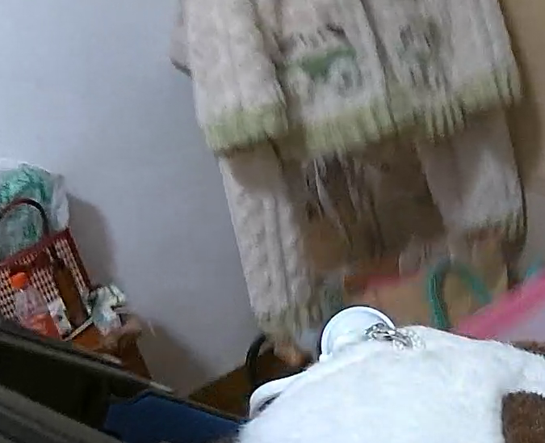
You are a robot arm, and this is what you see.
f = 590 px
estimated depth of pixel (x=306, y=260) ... 1.03m
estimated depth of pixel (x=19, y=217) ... 1.22m
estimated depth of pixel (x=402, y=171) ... 1.35m
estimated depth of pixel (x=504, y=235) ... 1.16m
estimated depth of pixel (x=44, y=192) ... 1.26m
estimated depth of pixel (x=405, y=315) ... 1.05m
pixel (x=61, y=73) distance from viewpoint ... 1.32m
